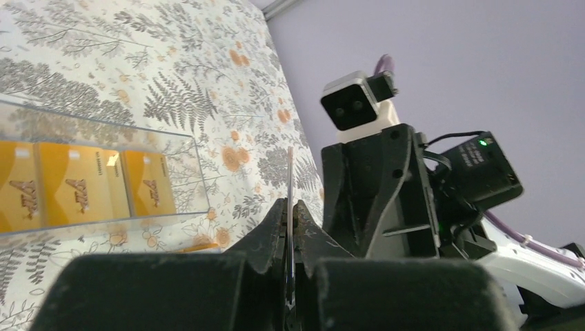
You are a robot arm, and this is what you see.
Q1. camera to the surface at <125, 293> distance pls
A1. 3.1 centimetres.

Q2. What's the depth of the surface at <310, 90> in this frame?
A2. 87.4 centimetres.

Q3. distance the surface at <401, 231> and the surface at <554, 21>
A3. 73.0 centimetres.

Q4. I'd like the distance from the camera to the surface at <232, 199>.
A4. 47.8 centimetres.

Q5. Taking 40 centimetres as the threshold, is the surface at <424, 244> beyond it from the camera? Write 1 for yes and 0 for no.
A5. 0

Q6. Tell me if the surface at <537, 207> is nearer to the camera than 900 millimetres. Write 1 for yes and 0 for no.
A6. 1

